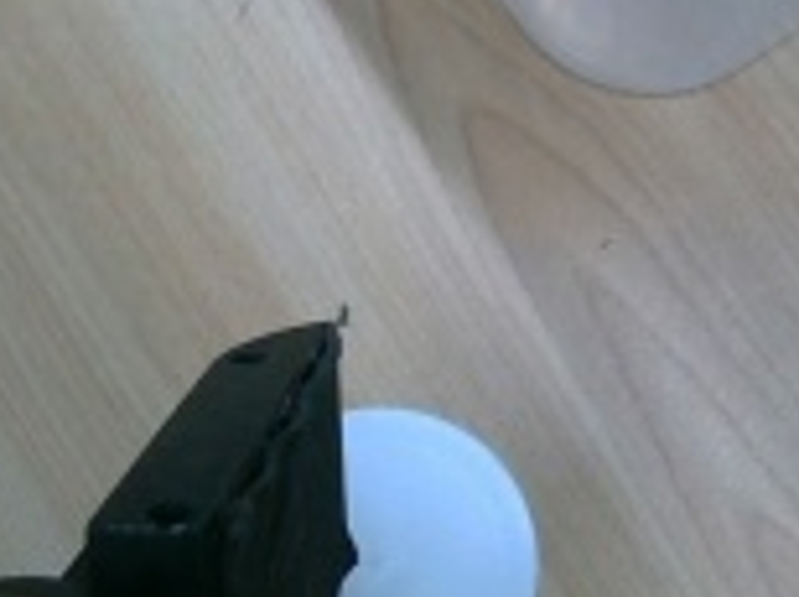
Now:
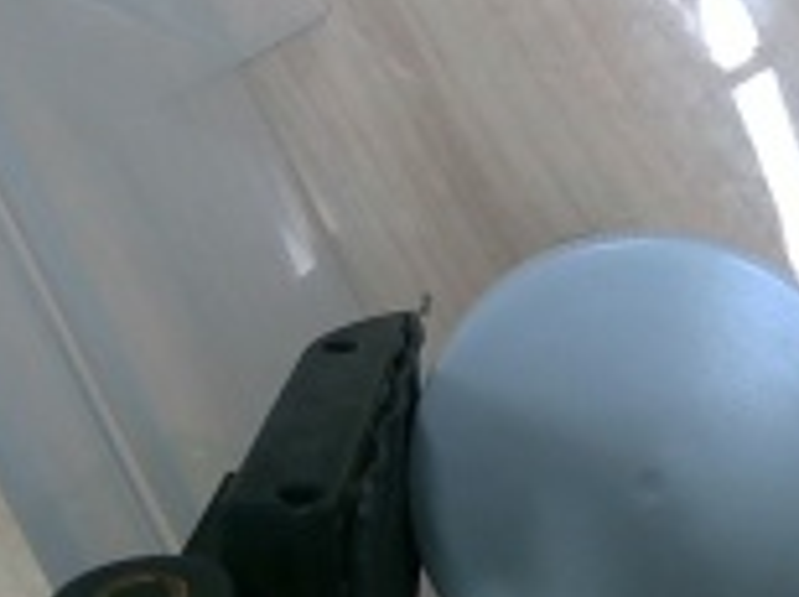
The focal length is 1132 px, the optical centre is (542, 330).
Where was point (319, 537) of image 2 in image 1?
on the gripper
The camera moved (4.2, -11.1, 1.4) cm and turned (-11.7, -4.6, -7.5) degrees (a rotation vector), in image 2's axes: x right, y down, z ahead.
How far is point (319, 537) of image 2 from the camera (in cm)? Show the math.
In image 1: it moves with the camera, so can't triangulate
Estimated depth ≈ 7.1 cm
